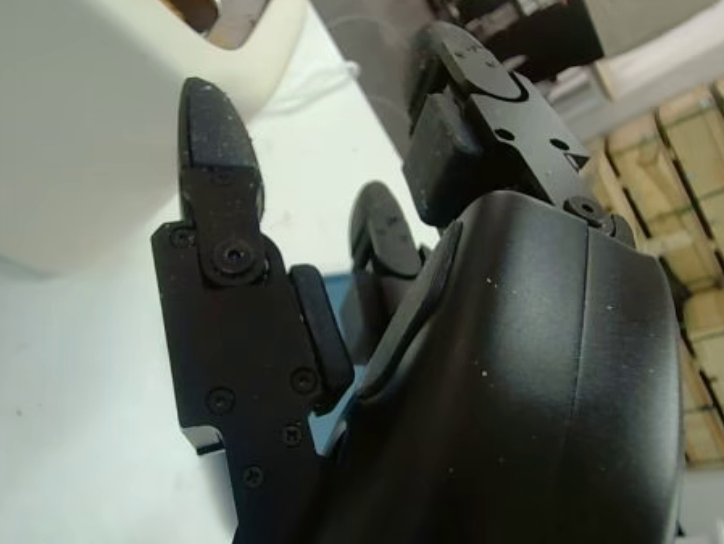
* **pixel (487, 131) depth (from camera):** 4.1 inches
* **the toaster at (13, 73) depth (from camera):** 5.9 inches
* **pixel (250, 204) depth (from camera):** 3.5 inches
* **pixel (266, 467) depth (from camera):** 2.7 inches
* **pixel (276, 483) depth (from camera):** 2.6 inches
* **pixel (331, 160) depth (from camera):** 20.1 inches
